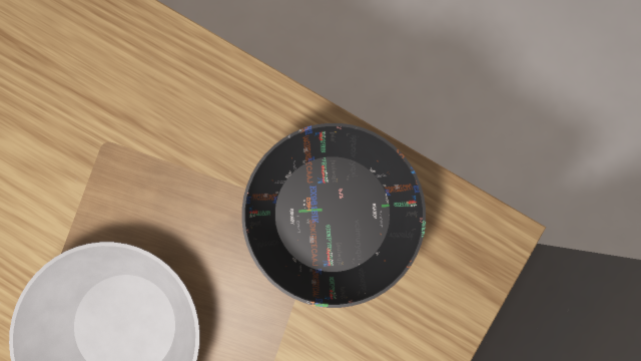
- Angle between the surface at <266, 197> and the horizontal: 68 deg
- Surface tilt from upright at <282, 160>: 20 deg
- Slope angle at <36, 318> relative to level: 57 deg
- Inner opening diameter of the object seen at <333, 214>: 211mm
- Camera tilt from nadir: 3 deg
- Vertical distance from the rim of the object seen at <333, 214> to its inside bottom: 85mm
